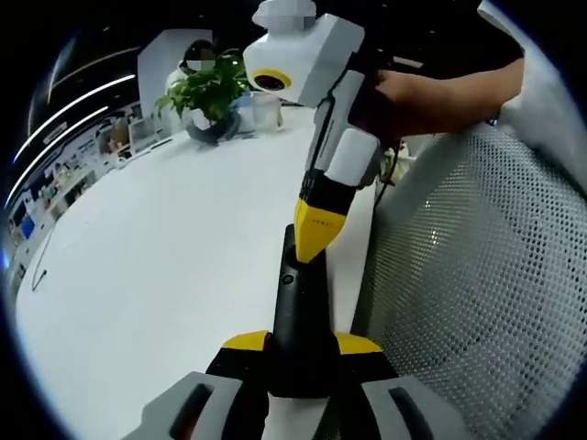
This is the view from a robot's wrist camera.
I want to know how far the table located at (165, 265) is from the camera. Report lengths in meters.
0.172 m
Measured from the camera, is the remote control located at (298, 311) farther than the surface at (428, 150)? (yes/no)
no
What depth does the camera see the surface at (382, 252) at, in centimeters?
18.1 cm
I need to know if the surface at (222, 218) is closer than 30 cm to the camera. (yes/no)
yes
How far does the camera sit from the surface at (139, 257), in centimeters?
17.8 cm
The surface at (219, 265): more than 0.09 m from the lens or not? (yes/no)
yes
